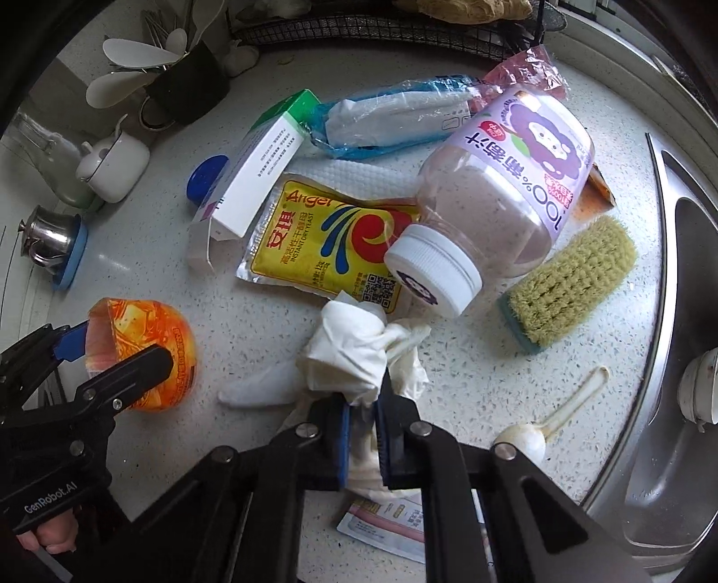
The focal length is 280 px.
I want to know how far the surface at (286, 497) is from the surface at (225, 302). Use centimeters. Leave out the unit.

13.8

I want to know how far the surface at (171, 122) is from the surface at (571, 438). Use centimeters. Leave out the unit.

48.7

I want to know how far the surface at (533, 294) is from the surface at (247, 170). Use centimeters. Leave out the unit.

15.4

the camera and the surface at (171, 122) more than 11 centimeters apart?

Yes.

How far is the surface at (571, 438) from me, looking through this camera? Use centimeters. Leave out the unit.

10.1

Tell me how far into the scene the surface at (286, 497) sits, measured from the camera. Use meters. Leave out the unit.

0.049

